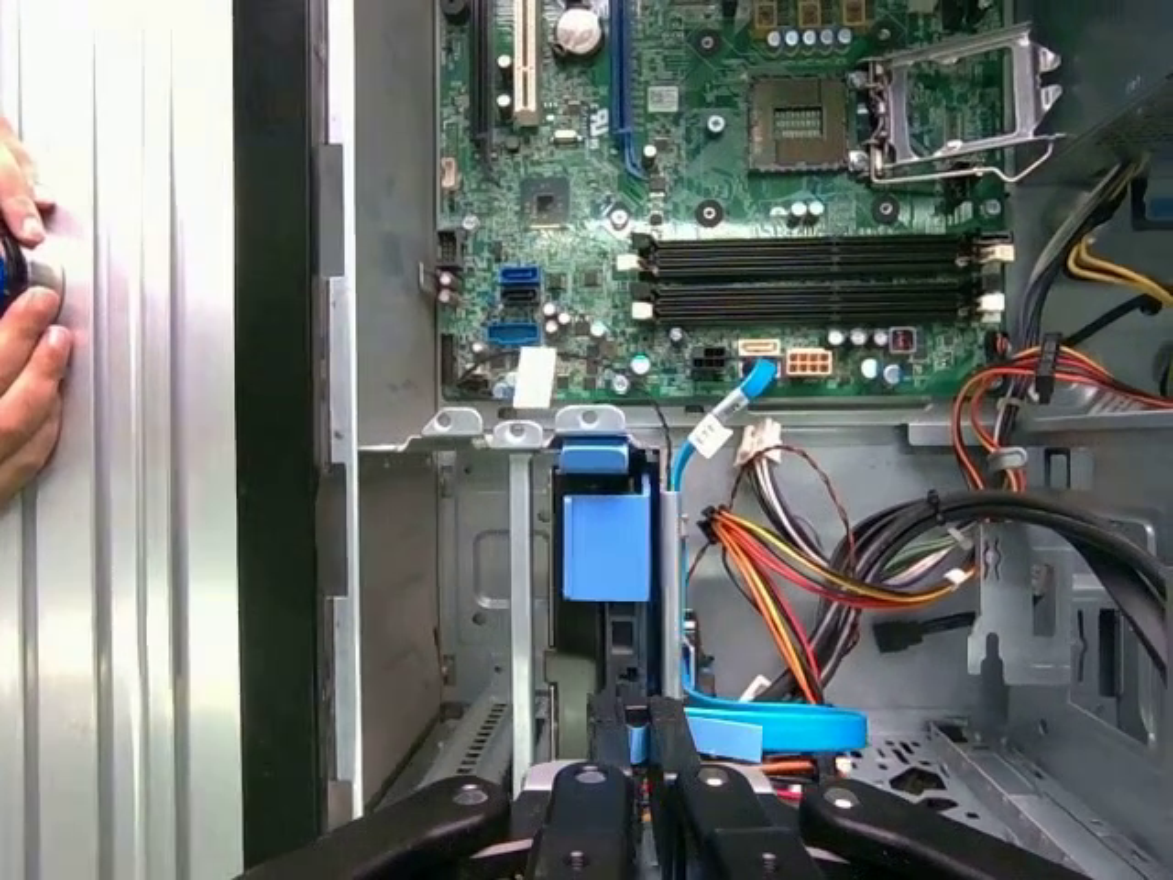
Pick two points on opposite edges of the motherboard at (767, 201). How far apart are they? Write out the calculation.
Actual span ≈ 24.2 cm
Opposite edges: (440, 201), (1005, 201)
Span in the image = 1005 - 440 = 565 px
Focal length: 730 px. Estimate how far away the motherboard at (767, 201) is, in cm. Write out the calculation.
Depth = focal length × actual span / span in the image = 730 × 24.2 / 565 = 31.3 cm
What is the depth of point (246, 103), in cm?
16.7
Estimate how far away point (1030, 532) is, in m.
0.263
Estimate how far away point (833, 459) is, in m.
0.320
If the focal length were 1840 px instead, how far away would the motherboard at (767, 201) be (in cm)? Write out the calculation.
Depth = focal length × actual span / span in the image = 1840 × 24.2 / 565 = 78.8 cm
